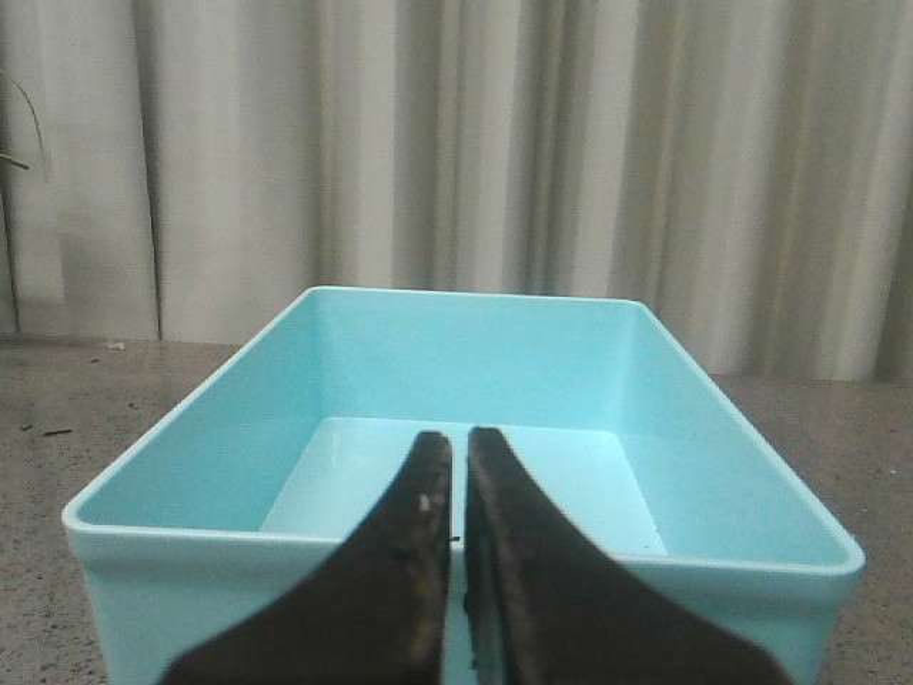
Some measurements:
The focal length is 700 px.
Prompt: How much more must the gripper move forward for its fingers to be level with the blue box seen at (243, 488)?
A: 339 mm
B: 206 mm
Response: B

Prompt: left or right of the gripper, the blue box?
A: left
B: right
Response: A

